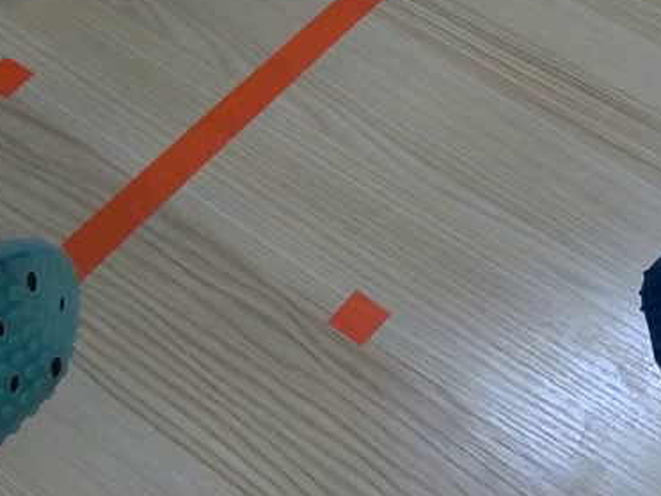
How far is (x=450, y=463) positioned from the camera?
279 millimetres

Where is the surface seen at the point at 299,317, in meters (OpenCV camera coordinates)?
(-0.013, 0.030, 0.310)

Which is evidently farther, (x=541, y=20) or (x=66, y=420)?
(x=541, y=20)

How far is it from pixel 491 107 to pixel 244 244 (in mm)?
150

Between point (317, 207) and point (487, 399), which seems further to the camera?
point (317, 207)

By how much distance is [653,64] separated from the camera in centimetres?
38.3

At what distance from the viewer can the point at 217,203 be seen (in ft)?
1.11

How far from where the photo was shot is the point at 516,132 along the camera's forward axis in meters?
0.36

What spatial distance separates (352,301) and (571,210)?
0.393 ft

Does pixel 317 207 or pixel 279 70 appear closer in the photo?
pixel 317 207

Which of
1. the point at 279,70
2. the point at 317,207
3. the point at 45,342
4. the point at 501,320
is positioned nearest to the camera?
the point at 45,342

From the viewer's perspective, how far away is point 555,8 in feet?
1.32

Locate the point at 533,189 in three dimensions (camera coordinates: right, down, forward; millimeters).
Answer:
(103, -30, 342)

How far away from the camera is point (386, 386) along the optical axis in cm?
29.5

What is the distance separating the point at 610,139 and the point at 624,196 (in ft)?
0.12

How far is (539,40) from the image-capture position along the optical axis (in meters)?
0.39

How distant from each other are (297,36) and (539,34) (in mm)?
139

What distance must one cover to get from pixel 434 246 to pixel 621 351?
0.10m

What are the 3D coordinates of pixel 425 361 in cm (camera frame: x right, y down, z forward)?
(4.2, 4.9, 30.0)

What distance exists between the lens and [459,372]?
29.7 cm

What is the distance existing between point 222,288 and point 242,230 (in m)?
0.03

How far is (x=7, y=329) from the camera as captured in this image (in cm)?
9.9

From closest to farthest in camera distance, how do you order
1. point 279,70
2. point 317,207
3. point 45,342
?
point 45,342 → point 317,207 → point 279,70
